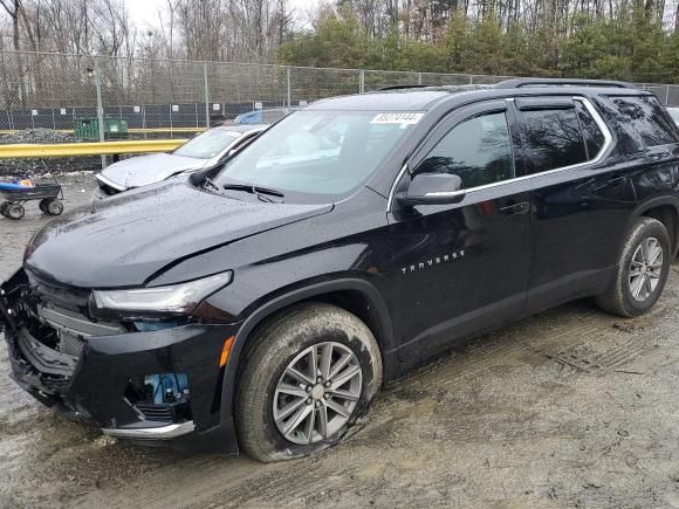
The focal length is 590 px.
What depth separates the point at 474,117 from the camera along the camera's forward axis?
366cm

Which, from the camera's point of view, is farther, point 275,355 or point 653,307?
point 653,307

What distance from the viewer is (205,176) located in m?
4.00

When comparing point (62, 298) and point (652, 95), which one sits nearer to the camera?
point (62, 298)

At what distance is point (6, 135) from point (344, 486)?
14.9m

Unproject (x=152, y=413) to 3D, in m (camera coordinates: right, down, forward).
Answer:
(-0.82, 0.70, 2.61)

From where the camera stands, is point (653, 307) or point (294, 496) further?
point (653, 307)

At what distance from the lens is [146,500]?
2.74 metres

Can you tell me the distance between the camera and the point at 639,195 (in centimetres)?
455

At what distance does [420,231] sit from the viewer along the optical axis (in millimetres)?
3254

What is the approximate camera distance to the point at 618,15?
3261cm

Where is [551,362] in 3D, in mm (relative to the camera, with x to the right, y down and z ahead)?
(1483, 752, 4166)

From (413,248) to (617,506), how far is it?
1.53 meters

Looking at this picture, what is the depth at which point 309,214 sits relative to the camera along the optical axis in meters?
2.98

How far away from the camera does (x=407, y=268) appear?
10.5ft

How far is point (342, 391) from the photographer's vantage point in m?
3.11

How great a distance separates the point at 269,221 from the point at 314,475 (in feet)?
4.14

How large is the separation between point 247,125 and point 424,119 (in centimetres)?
642

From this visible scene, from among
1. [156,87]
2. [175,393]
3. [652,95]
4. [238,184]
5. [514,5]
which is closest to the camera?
[175,393]

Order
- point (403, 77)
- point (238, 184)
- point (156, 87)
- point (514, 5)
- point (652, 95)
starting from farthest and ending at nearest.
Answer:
point (514, 5)
point (403, 77)
point (156, 87)
point (652, 95)
point (238, 184)

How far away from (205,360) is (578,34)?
111 feet

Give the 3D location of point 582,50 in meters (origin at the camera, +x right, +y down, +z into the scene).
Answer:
(12.58, -10.55, 30.88)

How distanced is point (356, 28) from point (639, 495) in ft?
106
